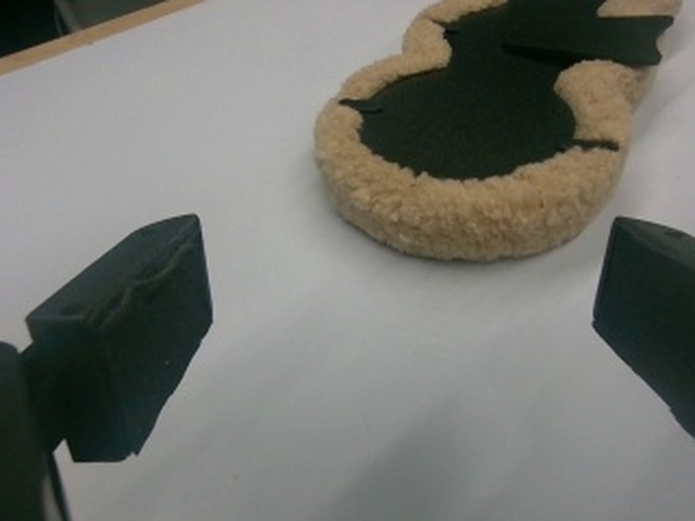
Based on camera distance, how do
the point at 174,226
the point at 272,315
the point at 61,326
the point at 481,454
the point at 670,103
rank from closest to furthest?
the point at 61,326 < the point at 174,226 < the point at 481,454 < the point at 272,315 < the point at 670,103

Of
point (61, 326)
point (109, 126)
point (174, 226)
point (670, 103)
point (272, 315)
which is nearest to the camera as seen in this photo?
point (61, 326)

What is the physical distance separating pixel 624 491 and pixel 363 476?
69 mm

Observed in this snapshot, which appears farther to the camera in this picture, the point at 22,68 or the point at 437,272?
the point at 22,68

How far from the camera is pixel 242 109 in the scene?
0.277 metres

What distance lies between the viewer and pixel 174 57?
13.41 inches

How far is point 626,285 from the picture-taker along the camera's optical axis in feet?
0.279

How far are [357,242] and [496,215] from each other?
58 mm

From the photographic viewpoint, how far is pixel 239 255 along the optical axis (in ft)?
0.643

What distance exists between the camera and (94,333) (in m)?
0.065

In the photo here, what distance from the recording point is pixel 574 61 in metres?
0.220

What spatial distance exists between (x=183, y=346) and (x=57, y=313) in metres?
0.025

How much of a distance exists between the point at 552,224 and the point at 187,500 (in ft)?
0.474

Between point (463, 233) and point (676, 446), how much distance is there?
88mm

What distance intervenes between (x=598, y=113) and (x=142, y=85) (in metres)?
0.275

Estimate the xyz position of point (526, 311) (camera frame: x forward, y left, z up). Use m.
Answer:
(0.159, -0.062, -0.018)

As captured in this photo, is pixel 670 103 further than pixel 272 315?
Yes

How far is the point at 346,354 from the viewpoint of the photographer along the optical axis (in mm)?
158

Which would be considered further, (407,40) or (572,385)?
(407,40)

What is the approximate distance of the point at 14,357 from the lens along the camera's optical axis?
64 millimetres

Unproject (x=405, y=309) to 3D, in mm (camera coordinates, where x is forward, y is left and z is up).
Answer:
(168, -21, -18)

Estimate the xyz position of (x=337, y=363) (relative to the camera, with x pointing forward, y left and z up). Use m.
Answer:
(0.157, 0.003, -0.034)

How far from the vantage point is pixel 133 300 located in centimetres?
7.3
